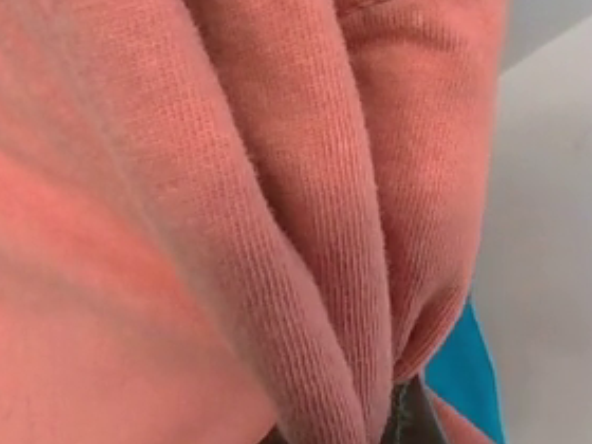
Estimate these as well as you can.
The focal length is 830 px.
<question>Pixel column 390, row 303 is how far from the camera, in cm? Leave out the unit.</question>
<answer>11.6</answer>
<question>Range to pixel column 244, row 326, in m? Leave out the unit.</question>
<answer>0.100</answer>
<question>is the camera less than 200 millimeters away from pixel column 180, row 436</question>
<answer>yep</answer>
